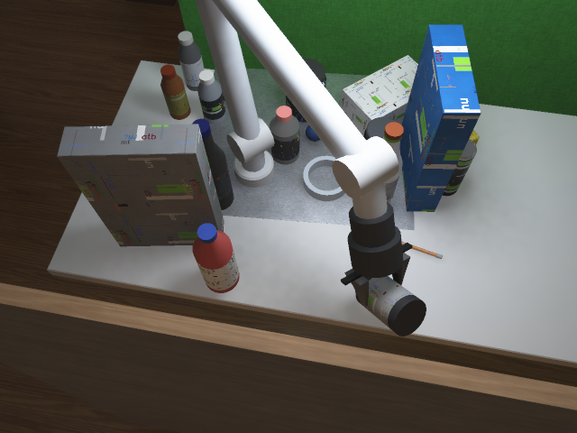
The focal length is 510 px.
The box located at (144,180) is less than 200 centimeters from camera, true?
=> yes
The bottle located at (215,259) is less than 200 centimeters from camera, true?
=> yes
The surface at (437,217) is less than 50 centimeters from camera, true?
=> no
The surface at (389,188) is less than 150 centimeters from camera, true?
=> yes
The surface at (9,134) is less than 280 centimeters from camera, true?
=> yes
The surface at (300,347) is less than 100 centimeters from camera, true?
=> yes
